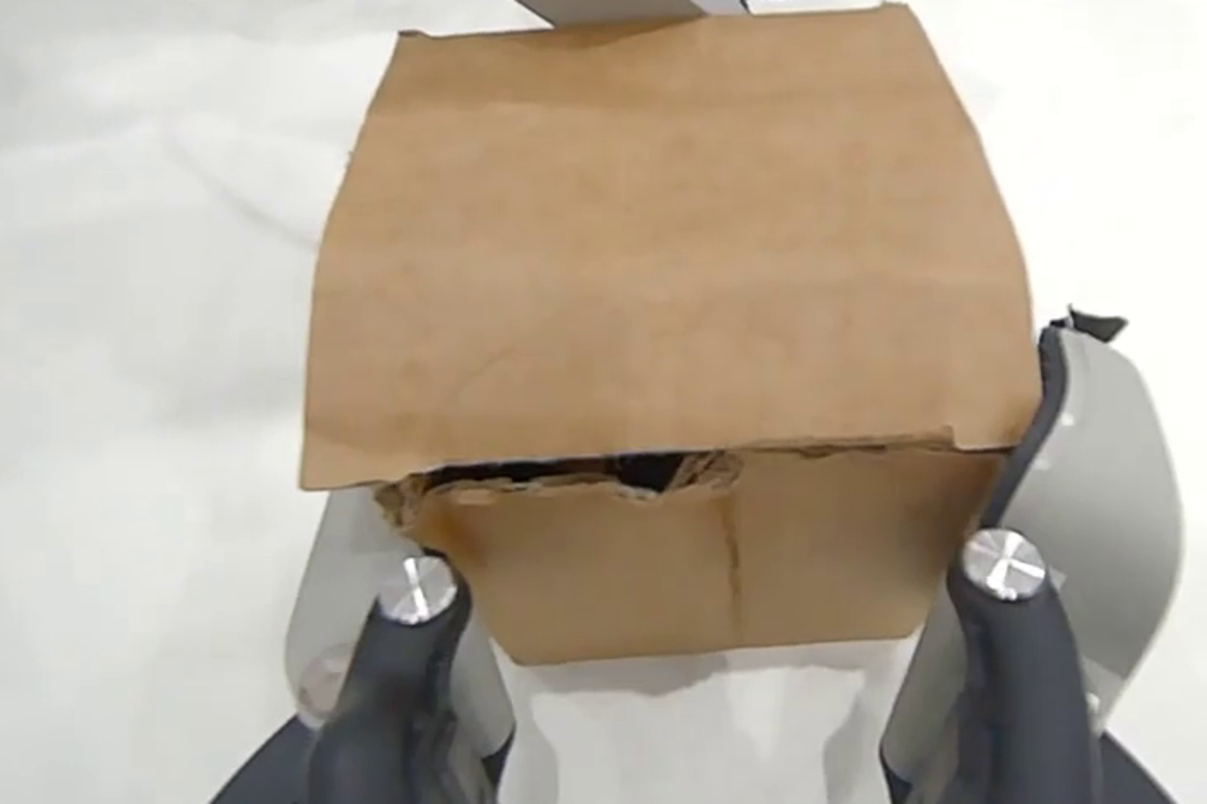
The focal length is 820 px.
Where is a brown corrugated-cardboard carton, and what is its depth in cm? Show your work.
Pixel: (670, 320)
Edge pixels: (308, 358), (1031, 317)
Span in the image = sqrt((1031 - 308)^2 + (358 - 317)^2) = 724 px
Physical span: about 8.1 cm
Distance = focal length * physical span / span in the image = 820 * 8.1 / 724 = 9.2 cm
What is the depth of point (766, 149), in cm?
10.6
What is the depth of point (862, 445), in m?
0.093
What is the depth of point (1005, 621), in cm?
7.9
